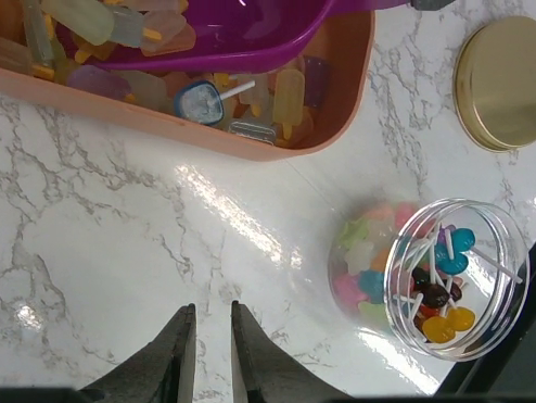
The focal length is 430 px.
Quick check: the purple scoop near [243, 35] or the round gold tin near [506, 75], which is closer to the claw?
the purple scoop
